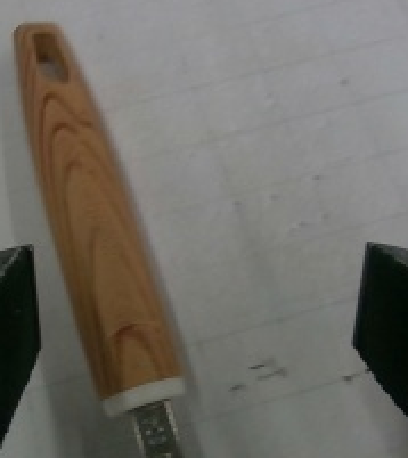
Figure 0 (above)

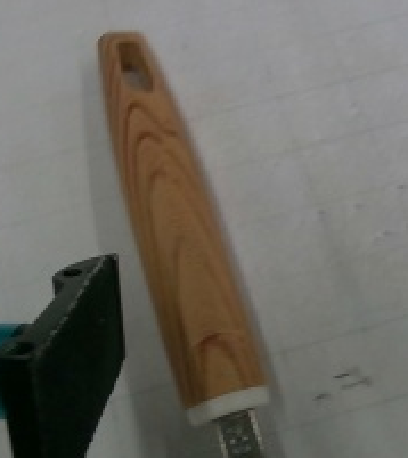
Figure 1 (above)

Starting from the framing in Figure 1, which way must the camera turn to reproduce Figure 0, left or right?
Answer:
right
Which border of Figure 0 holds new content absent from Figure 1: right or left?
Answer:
right
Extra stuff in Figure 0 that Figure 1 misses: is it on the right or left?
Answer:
right
